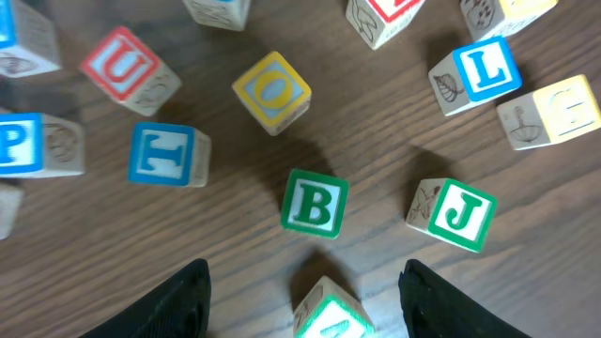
If the blue-bordered cube at column 474, row 76 is dragged toward the yellow cube at column 272, row 89, which side of the blue-bordered cube at column 474, row 76 trails, right or left? -> Right
In a top-to-bottom list of what's in the photo, would the yellow cube at column 272, row 89 be placed after the green block at column 315, row 196? -> No
Two claims: the green block at column 315, row 196 is to the left of the blue-bordered cube at column 474, row 76, or the green block at column 315, row 196 is to the right of the blue-bordered cube at column 474, row 76, from the camera's view. Which direction appears in the false claim: left or right? -> Right
If you nudge a selection box from the yellow cube at column 272, row 89 to the yellow block at column 564, row 99 on this image using arrow keys, do you press right or left? -> Right
A horizontal line sweeps down the photo from the top edge. Which of the green block at column 315, row 196 or the yellow cube at column 272, row 89 does it touch first? -> The yellow cube
Gripper yanks the yellow block at column 564, row 99 sideways, camera view: which way does it go, left or right? -> Left
